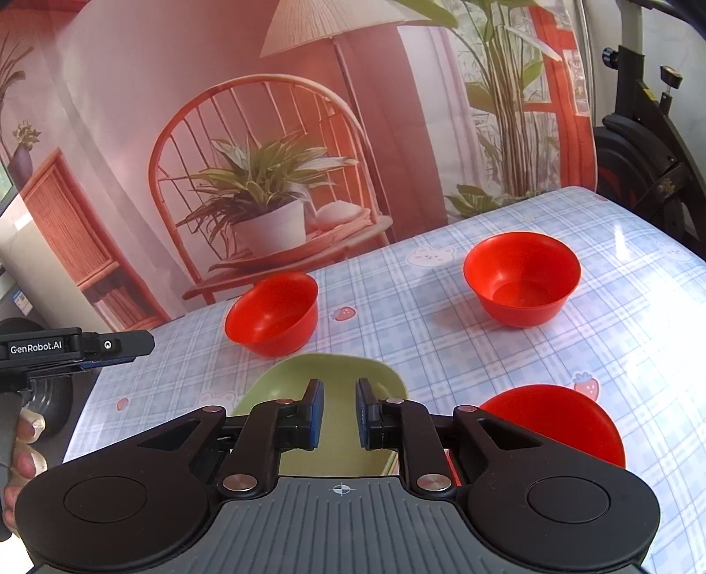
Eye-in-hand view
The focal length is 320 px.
### Guess how far the green plate is from the lens. (in centimeters) Format: JSON
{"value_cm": 28.3}

### Given 20 cm, is the surface at (x=550, y=69) nearer the camera than that? Format: JSON
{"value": false}

### How far off is the surface at (x=408, y=104) from whoever took this picture in centimeters? Format: JSON
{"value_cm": 48.1}

